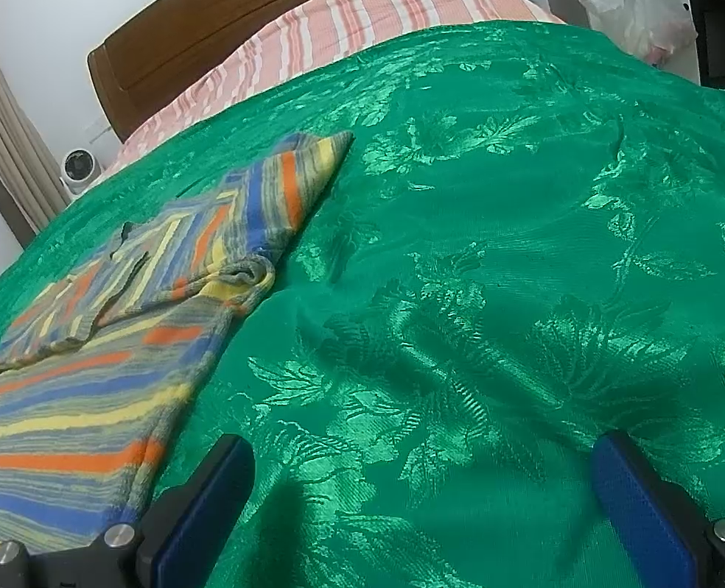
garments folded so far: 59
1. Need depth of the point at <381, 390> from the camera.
about 13.7 cm
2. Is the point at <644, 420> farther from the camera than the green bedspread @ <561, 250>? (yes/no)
no
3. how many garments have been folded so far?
59 garments
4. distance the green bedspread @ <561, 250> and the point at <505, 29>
about 62.9 cm
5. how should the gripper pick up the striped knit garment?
pinch a fold gently and lift slowly
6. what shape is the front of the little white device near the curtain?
round
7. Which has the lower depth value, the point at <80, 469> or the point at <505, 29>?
the point at <80, 469>
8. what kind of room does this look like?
a bedroom
